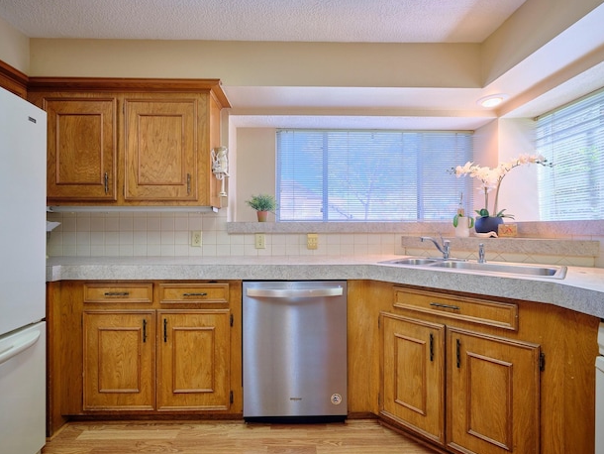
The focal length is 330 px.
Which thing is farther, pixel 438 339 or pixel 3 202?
pixel 438 339

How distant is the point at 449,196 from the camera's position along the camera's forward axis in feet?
9.06

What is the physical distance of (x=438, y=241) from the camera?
2.24 metres

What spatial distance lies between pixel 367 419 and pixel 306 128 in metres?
2.13

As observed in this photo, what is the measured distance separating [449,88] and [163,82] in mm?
1820

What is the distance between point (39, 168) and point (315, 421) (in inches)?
76.0

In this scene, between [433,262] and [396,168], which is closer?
[433,262]

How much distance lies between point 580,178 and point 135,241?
3.08 metres

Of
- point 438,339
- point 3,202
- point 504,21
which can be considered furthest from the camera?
point 504,21

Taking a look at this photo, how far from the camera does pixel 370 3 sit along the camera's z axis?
1.78 meters

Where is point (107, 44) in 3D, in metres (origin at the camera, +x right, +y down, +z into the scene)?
(-1.25, -1.17, 2.08)

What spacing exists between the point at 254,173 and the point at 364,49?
1213mm

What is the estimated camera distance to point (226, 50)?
2.11 metres

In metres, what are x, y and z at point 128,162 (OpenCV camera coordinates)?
(-1.10, -0.41, 2.05)

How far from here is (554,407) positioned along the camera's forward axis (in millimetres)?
1255

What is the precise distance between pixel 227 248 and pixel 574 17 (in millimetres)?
2310

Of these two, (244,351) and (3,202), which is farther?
(244,351)

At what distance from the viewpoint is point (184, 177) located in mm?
2068

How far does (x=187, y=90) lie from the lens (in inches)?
81.2

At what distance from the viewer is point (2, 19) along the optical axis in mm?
1892

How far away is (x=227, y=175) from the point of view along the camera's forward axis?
235cm

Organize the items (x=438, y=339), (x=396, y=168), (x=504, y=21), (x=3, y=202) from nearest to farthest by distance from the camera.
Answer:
(x=3, y=202) < (x=438, y=339) < (x=504, y=21) < (x=396, y=168)

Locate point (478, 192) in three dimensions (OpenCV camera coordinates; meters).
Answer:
(1.43, -0.28, 2.66)
